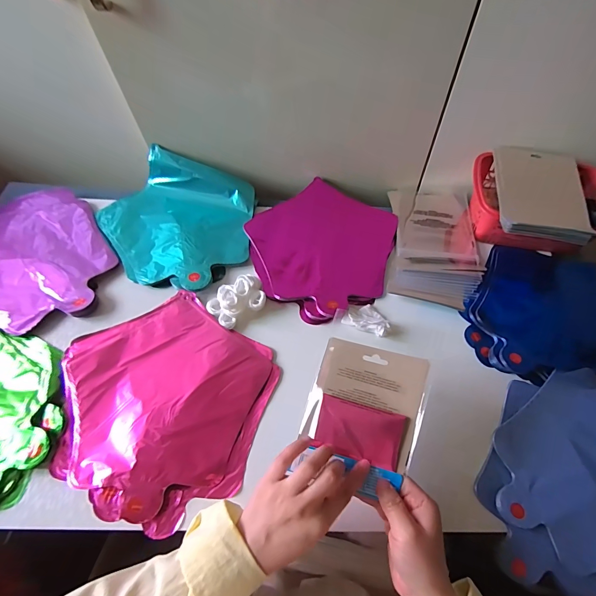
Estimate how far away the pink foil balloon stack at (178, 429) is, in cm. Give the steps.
Endpoints: (193, 294), (112, 523)
Real size ≈ 29.4 cm
Apparent size = √((193 - 112)² + (523 - 294)²) = 243 px
Focal length ≈ 340 px
Depth = focal length × real size / apparent size = 340 × 29.4 / 243 = 41.1 cm
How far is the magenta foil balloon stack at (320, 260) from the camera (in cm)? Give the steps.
Endpoints: (244, 227), (397, 227)
Real size ≈ 23.6 cm
Apparent size = 397 - 244 = 153 px
Depth = focal length × real size / apparent size = 340 × 23.6 / 153 = 52.4 cm
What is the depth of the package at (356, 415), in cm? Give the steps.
Endpoints: (381, 349), (350, 458)
Real size ≈ 11.9 cm
Apparent size = √((381 - 350)² + (458 - 349)²) = 113 px
Depth = focal length × real size / apparent size = 340 × 11.9 / 113 = 35.8 cm
